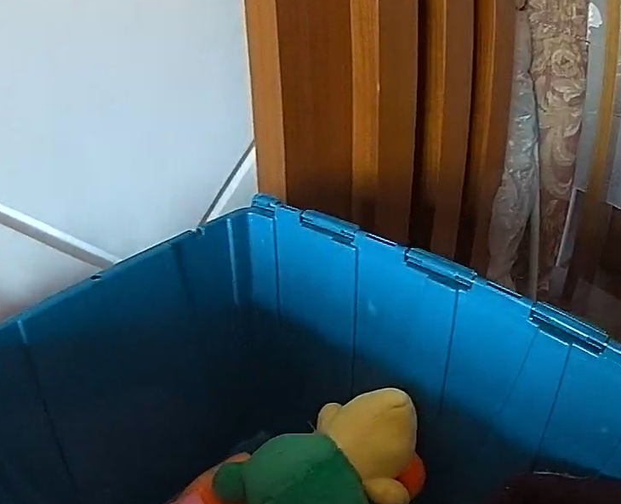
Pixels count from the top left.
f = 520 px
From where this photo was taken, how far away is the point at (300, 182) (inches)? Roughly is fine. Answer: 26 inches.
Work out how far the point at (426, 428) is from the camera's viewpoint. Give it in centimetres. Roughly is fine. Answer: 47 centimetres.
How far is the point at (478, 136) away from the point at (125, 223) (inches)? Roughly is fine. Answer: 23 inches.
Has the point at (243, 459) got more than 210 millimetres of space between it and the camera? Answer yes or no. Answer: Yes.
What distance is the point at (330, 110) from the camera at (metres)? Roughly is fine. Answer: 0.66 metres.
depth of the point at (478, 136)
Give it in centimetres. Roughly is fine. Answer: 86 centimetres.
